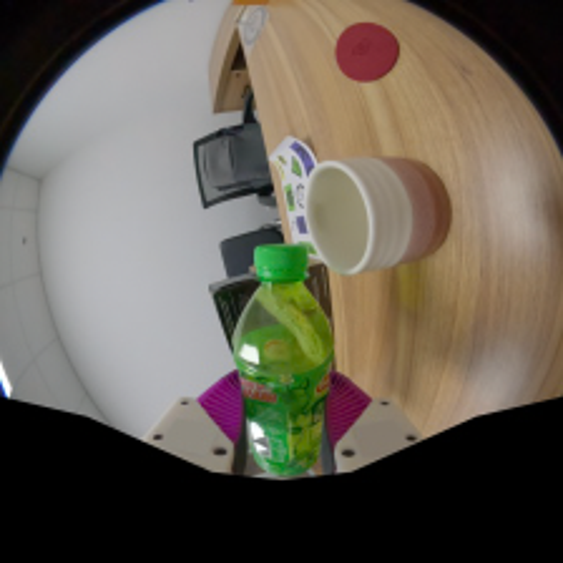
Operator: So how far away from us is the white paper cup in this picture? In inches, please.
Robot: 3.8
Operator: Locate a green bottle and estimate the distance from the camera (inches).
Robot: (282,353), 3.7 in
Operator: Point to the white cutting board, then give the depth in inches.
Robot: not in view
